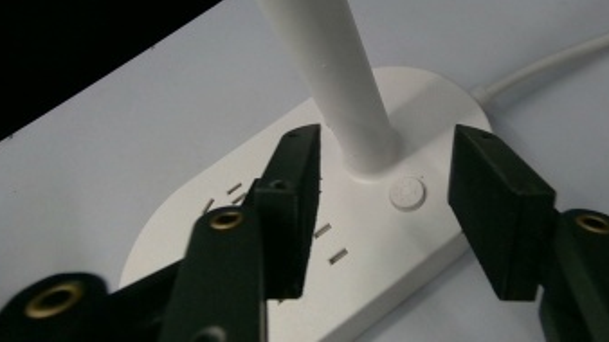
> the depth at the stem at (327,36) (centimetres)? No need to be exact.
11 cm or so.
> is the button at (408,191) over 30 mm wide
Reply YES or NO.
NO
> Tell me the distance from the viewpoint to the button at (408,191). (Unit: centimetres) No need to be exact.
It's about 16 cm away.
